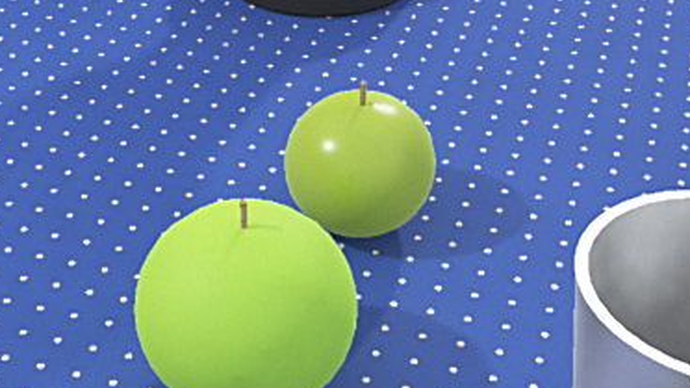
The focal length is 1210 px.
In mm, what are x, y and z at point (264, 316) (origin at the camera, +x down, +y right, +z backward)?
(39, -25, -382)

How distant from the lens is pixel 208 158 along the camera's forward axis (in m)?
0.554

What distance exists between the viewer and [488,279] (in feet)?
1.610

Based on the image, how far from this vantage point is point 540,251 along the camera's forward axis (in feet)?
1.661

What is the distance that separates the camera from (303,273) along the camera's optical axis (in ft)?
1.281

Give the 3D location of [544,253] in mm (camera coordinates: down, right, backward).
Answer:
(25, 82, -505)

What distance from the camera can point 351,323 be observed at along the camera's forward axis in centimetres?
40.7

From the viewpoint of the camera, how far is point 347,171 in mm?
474

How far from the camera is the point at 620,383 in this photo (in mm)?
330

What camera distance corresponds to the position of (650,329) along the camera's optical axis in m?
0.394

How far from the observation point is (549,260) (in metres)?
0.502
